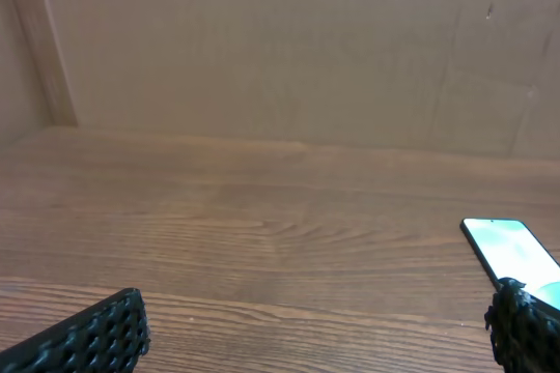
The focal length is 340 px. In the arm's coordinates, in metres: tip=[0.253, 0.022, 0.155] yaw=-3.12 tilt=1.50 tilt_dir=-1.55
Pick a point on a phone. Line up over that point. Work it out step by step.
Phone: pixel (513, 257)
Spot straight below the gripper: below the picture
Offset right in the picture ≈ 0.226 m
Offset up in the picture ≈ 0.205 m
Picture right, in the arm's axes = (cos(yaw), sin(yaw)) = (cos(-3.12), sin(-3.12)) = (-1.000, -0.022)
Picture up, in the arm's axes = (-sin(yaw), cos(yaw)) = (0.022, -1.000)
Move = offset right · picture right + offset up · picture up = 0.226 · (-1.000, -0.022) + 0.205 · (0.022, -1.000) = (-0.221, -0.210) m
Target = tip + move = (0.253, 0.022) + (-0.221, -0.210) = (0.032, -0.188) m
Length of the move = √((-0.221)² + (-0.210)²) = 0.305 m
Lined up to begin with (within 0.02 m)? 0.305 ≥ 0.02, so no
